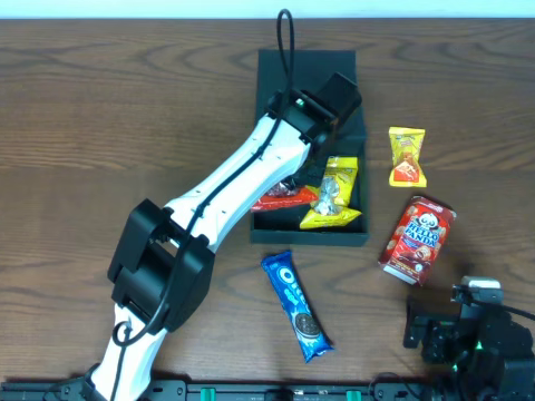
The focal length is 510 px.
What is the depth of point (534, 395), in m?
0.562
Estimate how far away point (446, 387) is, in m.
0.684
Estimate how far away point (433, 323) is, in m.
0.681
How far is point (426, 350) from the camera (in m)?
0.693
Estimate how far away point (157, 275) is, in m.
0.520
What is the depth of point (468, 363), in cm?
63.5
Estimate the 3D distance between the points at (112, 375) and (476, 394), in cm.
44.2
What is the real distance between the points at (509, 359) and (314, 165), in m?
0.362
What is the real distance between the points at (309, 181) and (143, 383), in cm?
36.7
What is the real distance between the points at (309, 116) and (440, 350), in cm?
37.4
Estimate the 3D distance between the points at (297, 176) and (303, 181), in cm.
1.4
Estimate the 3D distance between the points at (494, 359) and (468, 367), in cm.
8.0
